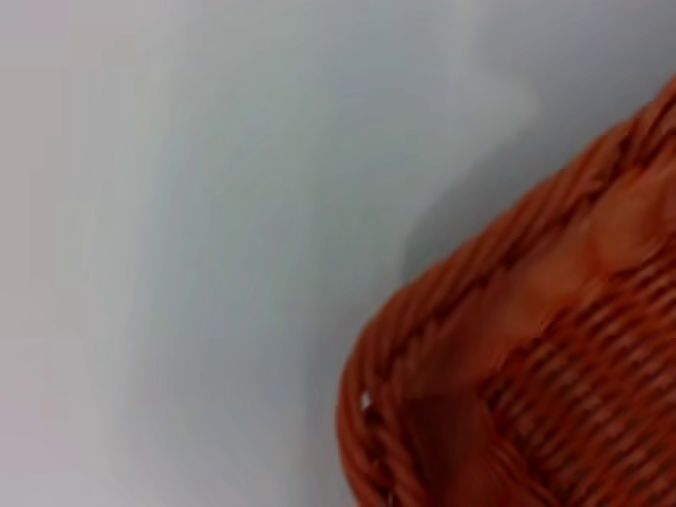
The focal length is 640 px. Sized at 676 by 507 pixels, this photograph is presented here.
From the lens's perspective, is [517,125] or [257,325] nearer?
[257,325]

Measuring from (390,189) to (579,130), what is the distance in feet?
0.303

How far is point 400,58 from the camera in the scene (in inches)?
10.28

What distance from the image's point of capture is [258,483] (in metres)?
0.201

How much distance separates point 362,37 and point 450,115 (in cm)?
4.7

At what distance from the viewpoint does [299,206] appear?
229 mm

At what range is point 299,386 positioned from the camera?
0.699 ft

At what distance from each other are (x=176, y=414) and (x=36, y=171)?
90mm

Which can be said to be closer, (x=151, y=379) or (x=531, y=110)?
(x=151, y=379)

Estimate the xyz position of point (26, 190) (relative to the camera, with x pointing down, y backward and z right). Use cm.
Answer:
(-2.1, -20.7, -9.7)

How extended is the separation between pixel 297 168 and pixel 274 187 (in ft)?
0.039

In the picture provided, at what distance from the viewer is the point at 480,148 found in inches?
10.14

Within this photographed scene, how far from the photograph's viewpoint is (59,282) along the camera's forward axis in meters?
0.202

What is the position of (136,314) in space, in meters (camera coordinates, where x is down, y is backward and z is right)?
(0.018, -0.205, -0.062)

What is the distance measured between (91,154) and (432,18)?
0.492 ft

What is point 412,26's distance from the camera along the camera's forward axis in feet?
0.879

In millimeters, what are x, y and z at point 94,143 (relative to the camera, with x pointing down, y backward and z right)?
(-38, -217, -79)

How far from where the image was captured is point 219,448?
0.659 feet

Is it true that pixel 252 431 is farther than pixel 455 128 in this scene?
No

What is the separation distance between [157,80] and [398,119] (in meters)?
0.091

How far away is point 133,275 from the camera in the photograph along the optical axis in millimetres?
208
